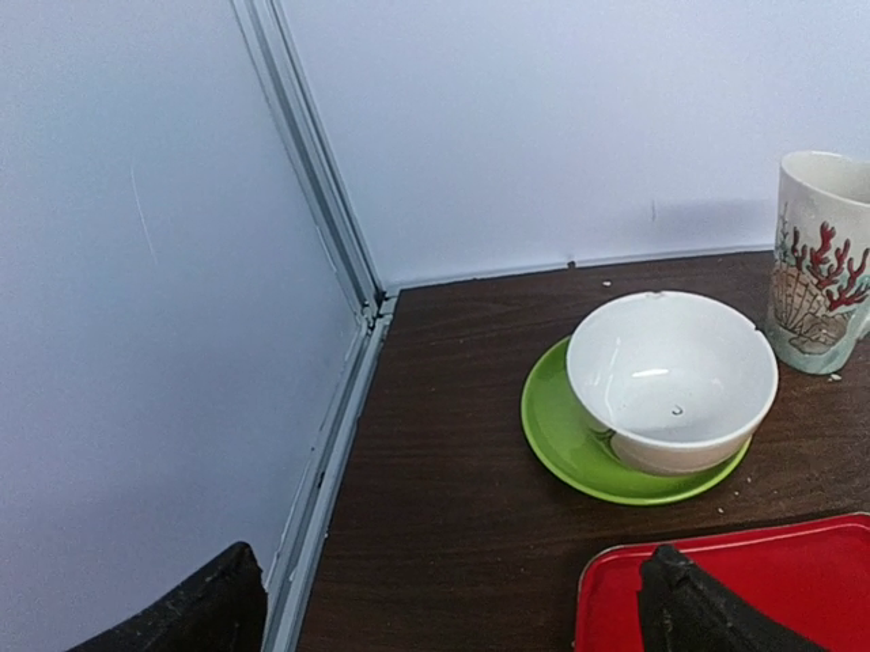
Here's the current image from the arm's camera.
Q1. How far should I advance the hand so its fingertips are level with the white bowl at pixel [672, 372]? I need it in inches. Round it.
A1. 7 in

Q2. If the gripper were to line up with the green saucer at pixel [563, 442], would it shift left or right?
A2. right

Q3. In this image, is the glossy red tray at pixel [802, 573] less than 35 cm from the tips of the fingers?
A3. yes

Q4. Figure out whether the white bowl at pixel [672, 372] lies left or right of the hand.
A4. right

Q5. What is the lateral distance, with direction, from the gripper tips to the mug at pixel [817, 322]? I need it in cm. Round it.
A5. right by 24 cm

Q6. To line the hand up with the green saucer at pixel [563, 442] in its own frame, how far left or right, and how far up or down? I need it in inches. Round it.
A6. right by 3 in / down by 3 in

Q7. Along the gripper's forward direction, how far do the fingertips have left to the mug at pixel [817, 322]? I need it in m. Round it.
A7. 0.16 m

